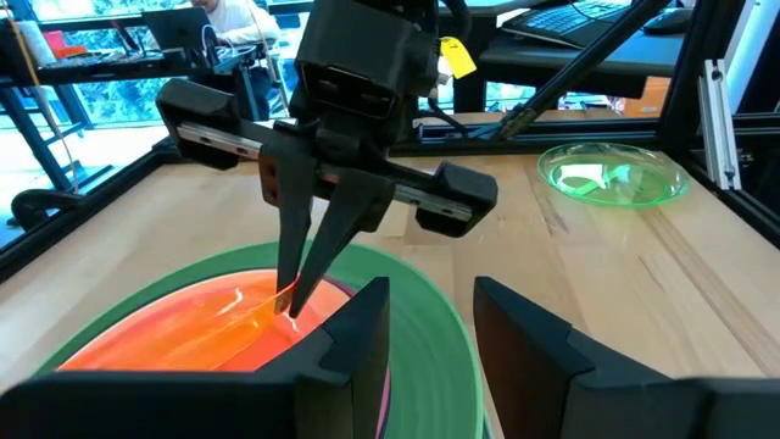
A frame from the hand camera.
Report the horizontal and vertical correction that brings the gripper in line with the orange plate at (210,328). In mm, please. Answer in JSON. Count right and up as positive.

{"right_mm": -118, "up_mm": -81}

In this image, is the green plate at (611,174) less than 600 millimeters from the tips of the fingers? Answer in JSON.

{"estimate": true}

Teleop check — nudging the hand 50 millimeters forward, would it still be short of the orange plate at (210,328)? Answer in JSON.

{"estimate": true}

